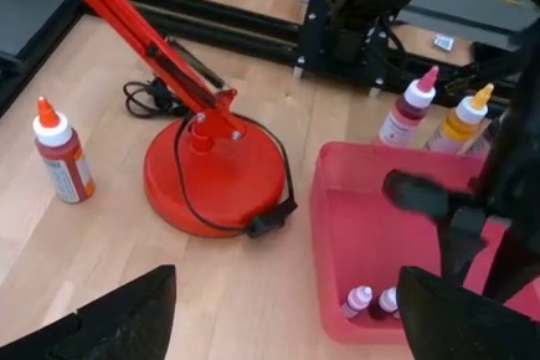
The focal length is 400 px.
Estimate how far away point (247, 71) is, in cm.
53.6
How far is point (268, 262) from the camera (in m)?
0.393
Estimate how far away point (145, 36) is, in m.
0.324
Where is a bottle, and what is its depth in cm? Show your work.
Pixel: (58, 143)
Opposite edges: (42, 157), (78, 141)
Apparent span = sqrt((78 - 42)^2 + (157 - 141)^2) = 39 px
Real span: about 3.3 cm
Distance = focal length * real span / apparent span = 400 * 3.3 / 39 = 33.8 cm
